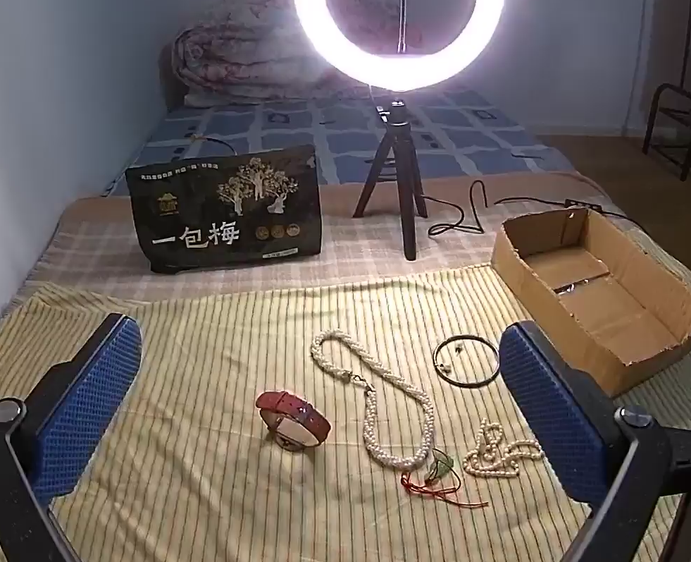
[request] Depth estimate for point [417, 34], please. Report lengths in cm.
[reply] 45.1 centimeters
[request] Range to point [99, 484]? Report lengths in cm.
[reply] 30.0 centimeters
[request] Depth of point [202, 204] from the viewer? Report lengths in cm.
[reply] 50.4 centimeters
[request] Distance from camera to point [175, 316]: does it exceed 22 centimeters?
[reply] yes
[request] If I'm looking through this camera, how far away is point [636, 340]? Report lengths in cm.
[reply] 41.8 centimeters
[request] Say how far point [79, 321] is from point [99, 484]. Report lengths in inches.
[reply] 8.7 inches
